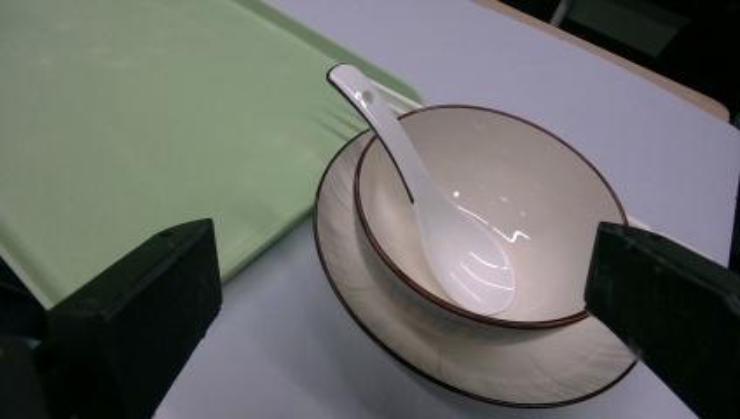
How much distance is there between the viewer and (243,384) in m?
0.165

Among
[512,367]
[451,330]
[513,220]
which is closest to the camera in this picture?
[451,330]

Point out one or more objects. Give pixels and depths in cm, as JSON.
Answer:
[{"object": "bowl", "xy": [487, 217], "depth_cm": 21.4}]

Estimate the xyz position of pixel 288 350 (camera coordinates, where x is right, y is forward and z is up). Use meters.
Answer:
(-0.038, 0.177, -0.066)

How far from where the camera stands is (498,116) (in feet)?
0.628

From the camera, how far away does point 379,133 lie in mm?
165

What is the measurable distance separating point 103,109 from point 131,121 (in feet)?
0.076

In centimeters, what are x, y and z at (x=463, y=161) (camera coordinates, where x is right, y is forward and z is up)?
(5.1, 20.7, 2.6)

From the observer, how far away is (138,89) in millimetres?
271

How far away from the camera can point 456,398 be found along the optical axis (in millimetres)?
175

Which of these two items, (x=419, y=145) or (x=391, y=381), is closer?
(x=391, y=381)

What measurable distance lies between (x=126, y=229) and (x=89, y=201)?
30 millimetres

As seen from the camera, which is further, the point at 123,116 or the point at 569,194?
the point at 123,116

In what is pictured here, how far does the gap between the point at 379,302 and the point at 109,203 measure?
16.1 cm

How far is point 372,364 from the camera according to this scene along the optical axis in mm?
179

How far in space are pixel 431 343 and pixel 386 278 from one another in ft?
0.148

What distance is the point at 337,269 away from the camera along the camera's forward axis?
0.174 meters

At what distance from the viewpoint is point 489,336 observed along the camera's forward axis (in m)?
0.133
